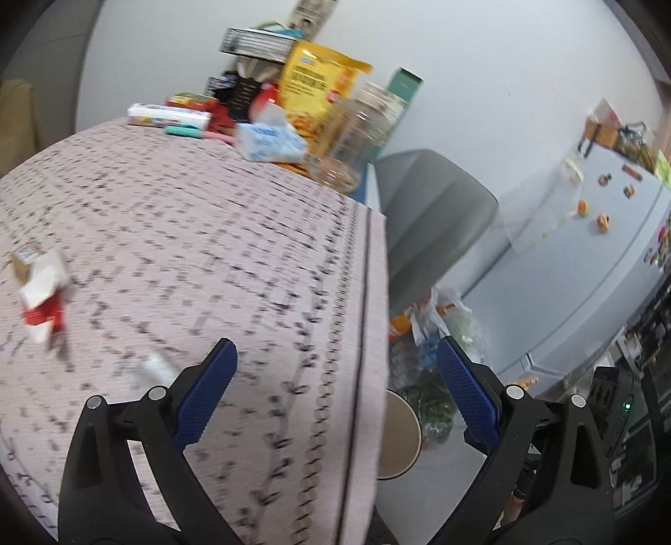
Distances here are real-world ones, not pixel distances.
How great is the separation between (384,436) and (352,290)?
57.3 cm

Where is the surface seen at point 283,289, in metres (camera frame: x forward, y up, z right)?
(0.262, -0.021, -0.053)

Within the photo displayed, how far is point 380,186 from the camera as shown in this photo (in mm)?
852

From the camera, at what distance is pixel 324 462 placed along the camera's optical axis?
6.03 inches

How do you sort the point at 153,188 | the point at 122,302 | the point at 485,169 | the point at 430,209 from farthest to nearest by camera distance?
the point at 485,169, the point at 430,209, the point at 153,188, the point at 122,302

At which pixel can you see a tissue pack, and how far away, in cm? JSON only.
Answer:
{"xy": [271, 140], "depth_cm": 43.6}

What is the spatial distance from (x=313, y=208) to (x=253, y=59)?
2.101 feet

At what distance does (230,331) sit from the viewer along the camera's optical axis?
0.657 ft

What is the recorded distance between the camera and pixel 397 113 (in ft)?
2.36

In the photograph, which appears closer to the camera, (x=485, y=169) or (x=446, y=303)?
(x=485, y=169)

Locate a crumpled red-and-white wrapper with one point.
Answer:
[40,289]

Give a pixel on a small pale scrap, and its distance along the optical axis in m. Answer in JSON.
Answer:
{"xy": [155, 369], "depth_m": 0.145}

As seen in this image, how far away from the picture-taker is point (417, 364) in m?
0.99

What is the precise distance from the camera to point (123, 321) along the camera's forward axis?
15.4cm

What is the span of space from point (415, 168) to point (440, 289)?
602 mm

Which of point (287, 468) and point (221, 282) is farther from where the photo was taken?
point (221, 282)

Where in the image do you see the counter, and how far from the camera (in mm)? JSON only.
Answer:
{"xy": [252, 234], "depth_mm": 301}

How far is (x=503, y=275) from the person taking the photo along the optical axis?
97.7cm

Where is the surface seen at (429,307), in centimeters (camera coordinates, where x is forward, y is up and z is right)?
(102.4, -16.0, 39.4)

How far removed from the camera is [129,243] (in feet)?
0.67

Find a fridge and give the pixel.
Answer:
(587, 260)

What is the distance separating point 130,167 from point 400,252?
75.2 centimetres
